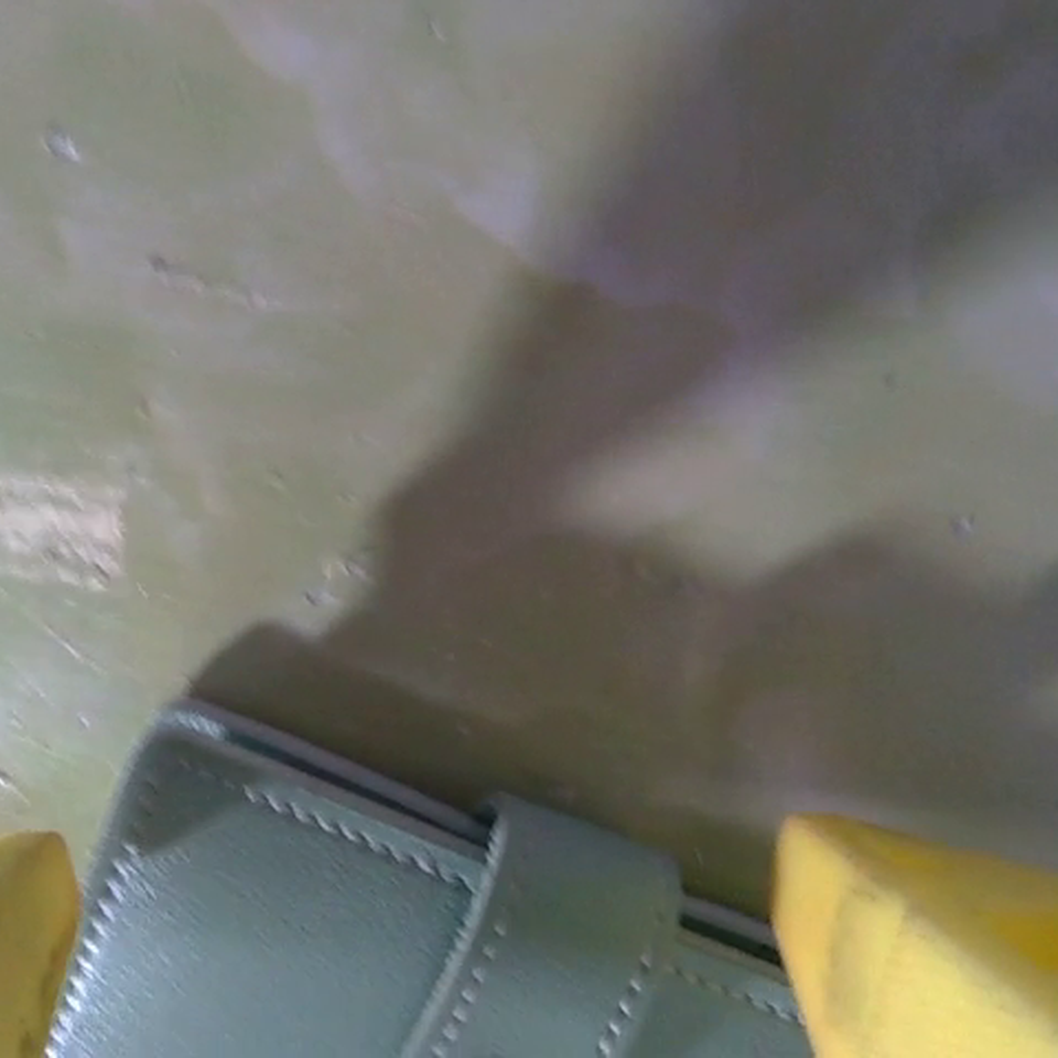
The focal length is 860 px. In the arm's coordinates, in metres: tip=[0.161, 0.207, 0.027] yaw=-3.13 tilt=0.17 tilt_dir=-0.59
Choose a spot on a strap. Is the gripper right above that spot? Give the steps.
Strap: at (563, 895)
Going straight down, the gripper lands at: (426, 848)
Offset right in the image ≈ 0.015 m
Offset up in the image ≈ -0.006 m
Image right, in the arm's axes = (cos(yaw), sin(yaw)) = (cos(-3.13), sin(-3.13)) = (-1.000, -0.012)
Image up, in the arm's axes = (-sin(yaw), cos(yaw)) = (0.012, -1.000)
Move = offset right * image right + offset up * image up = 0.015 * (-1.000, -0.012) + (-0.006) * (0.012, -1.000) = (-0.015, 0.006) m
New position = tip + move = (0.161, 0.207) + (-0.015, 0.006) = (0.146, 0.213) m
Distance to move = sqrt((-0.015)^2 + 0.006^2) = 0.016 m
Lined up (within 0.02 m)? 0.016 < 0.02, so yes
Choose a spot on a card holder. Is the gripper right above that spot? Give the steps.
Card holder: at (283, 962)
Going straight down, the gripper lands at: (426, 848)
Offset right in the image ≈ -0.016 m
Offset up in the image ≈ -0.015 m
Image right, in the arm's axes = (cos(yaw), sin(yaw)) = (cos(-3.13), sin(-3.13)) = (-1.000, -0.012)
Image up, in the arm's axes = (-sin(yaw), cos(yaw)) = (0.012, -1.000)
Move = offset right * image right + offset up * image up = -0.016 * (-1.000, -0.012) + (-0.015) * (0.012, -1.000) = (0.016, 0.015) m
New position = tip + move = (0.161, 0.207) + (0.016, 0.015) = (0.177, 0.222) m
Distance to move = sqrt(0.016^2 + 0.015^2) = 0.022 m
Lined up (within 0.02 m)? 0.022 >= 0.02, so no
